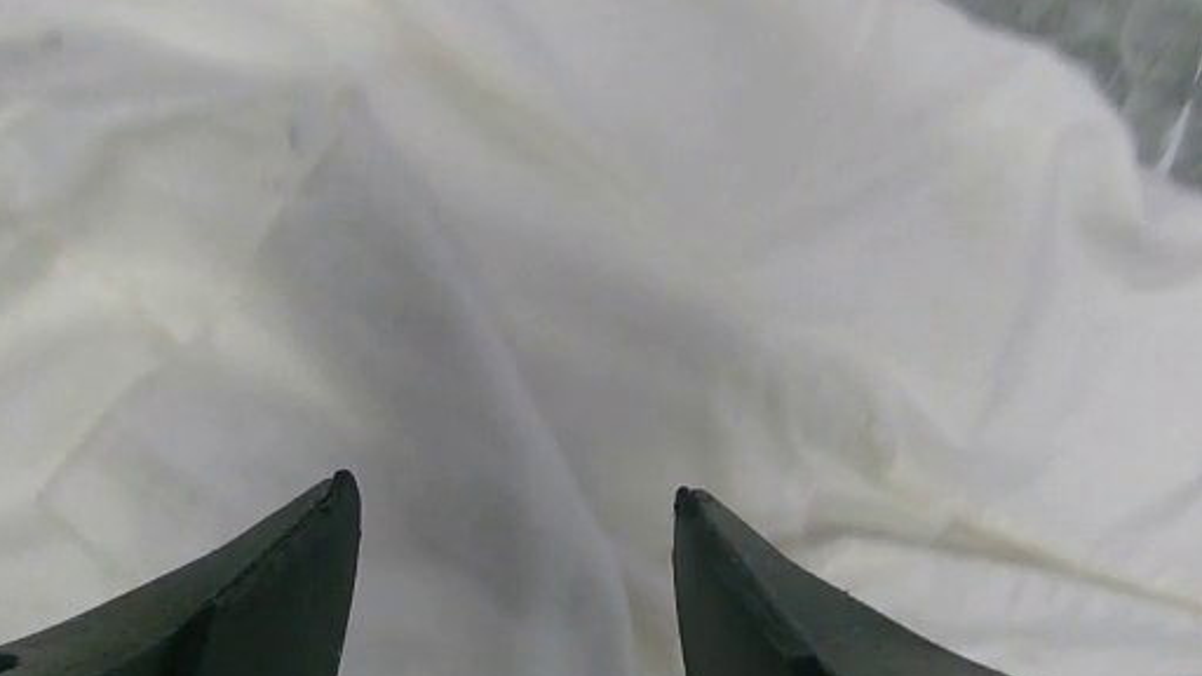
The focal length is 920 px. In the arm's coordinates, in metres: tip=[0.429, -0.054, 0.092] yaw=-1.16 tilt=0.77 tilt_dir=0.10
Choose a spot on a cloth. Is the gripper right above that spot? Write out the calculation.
Cloth: at (515, 177)
Where the gripper would land: (437, 420)
Gap right in the image ≈ 0.018 m
Gap up in the image ≈ 0.057 m
Image right, in the arm's axes = (cos(yaw), sin(yaw)) = (cos(-1.16), sin(-1.16)) = (0.399, -0.917)
Image up, in the arm's axes = (-sin(yaw), cos(yaw)) = (0.917, 0.399)
Move = gap right * image right + gap up * image up = 0.018 * (0.399, -0.917) + 0.057 * (0.917, 0.399) = (0.059, 0.006) m
New position = tip + move = (0.429, -0.054) + (0.059, 0.006) = (0.488, -0.048) m
Distance to move = sqrt(0.059^2 + 0.006^2) = 0.059 m
Lined up (within 0.02 m)? 0.059 >= 0.02, so no
